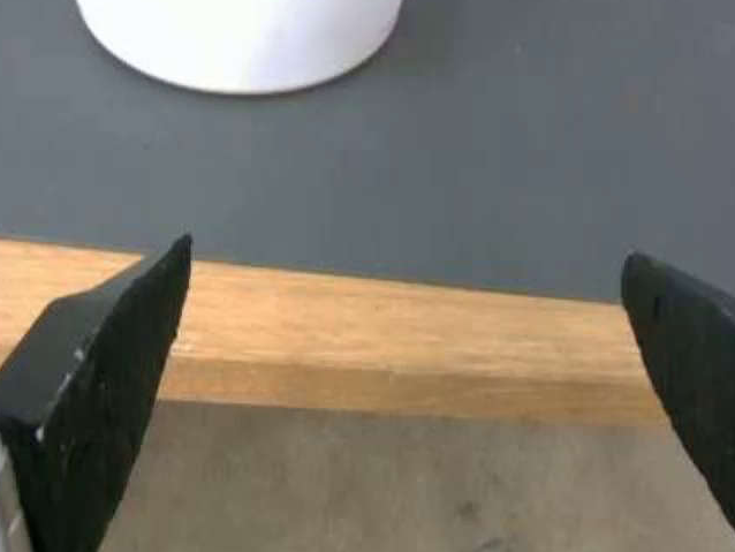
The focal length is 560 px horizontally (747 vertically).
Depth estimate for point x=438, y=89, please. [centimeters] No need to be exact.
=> Looks like 31cm.
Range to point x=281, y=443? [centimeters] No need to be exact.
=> Close to 102cm.
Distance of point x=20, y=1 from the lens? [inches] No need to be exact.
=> Roughly 12in from the viewpoint.
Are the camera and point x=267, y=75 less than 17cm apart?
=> No.
